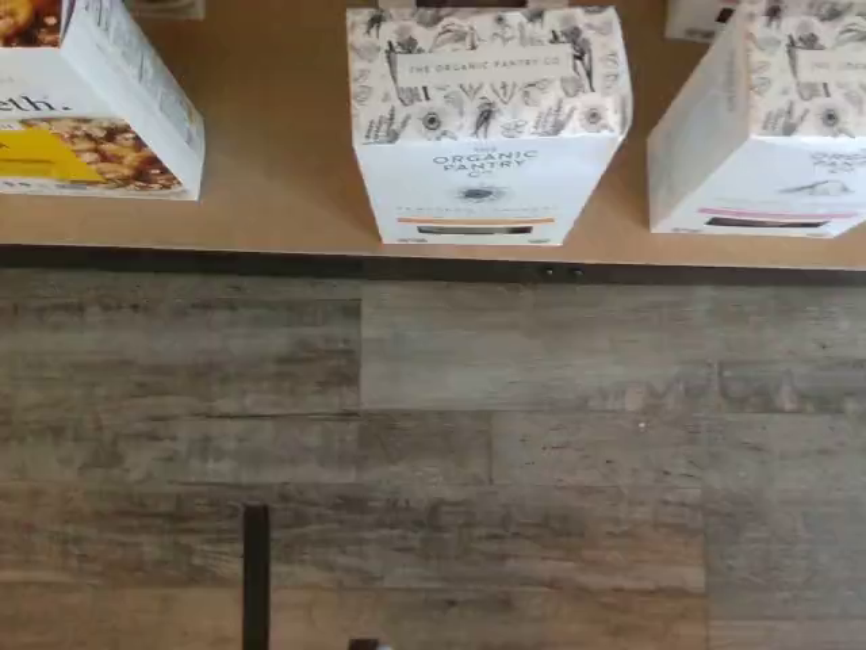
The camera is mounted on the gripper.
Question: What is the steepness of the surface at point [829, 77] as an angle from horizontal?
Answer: 5 deg.

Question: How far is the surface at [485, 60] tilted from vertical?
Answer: 84 deg.

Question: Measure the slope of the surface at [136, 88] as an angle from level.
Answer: 89 deg.

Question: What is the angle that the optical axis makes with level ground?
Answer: 82 deg.

